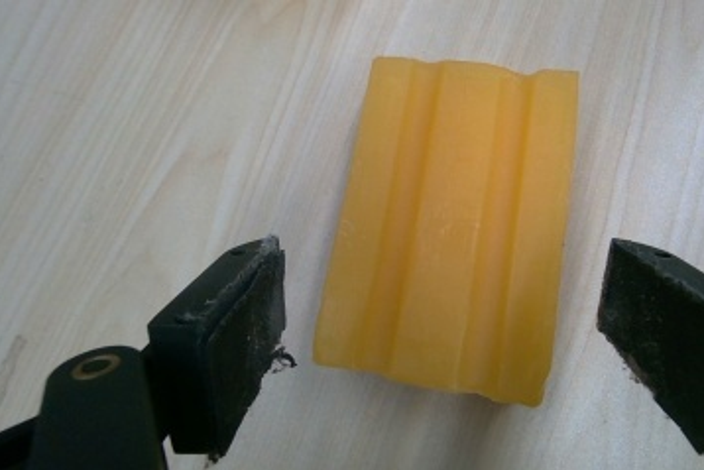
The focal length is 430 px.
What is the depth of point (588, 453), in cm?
14.1
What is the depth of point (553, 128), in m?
0.135
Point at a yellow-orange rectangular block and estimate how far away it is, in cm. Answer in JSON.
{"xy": [451, 227], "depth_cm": 13.2}
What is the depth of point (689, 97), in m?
0.162
